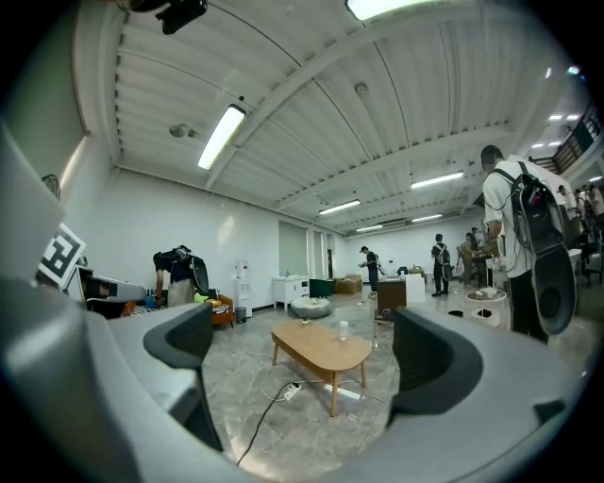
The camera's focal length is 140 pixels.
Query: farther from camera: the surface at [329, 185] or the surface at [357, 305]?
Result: The surface at [357, 305]
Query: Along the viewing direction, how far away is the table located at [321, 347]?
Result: 0.91m
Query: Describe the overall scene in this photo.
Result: A fisheye view shows a large indoor workspace with white walls, a ribbed white ceiling and a grey tiled floor. A low table stands in the middle, with several people working or standing around the room, some wearing backpack-like gear. Parts of the grey and black gripper frame the lower edge of the view.
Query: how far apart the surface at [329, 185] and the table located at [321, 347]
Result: 2.68m
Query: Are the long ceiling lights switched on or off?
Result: The long ceiling lights are switched on.
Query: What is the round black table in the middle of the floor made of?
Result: It's not round or black; it's a light wooden oblong table.
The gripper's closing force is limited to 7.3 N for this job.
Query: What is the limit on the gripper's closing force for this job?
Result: The closing force is limited to 7.3 N.
